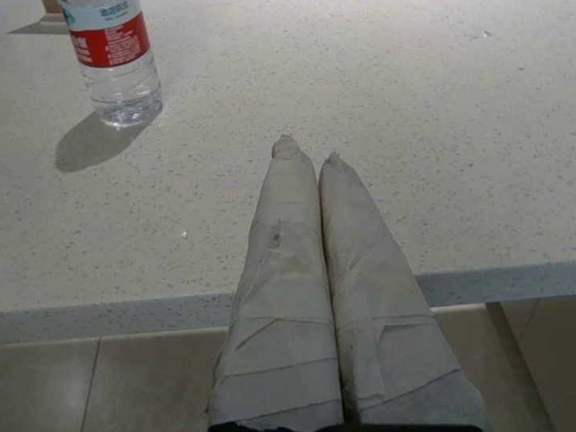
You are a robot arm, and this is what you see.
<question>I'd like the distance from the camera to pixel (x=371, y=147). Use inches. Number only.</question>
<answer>16.6</answer>
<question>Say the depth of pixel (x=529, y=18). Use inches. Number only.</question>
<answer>21.9</answer>
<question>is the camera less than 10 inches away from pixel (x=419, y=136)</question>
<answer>nope</answer>
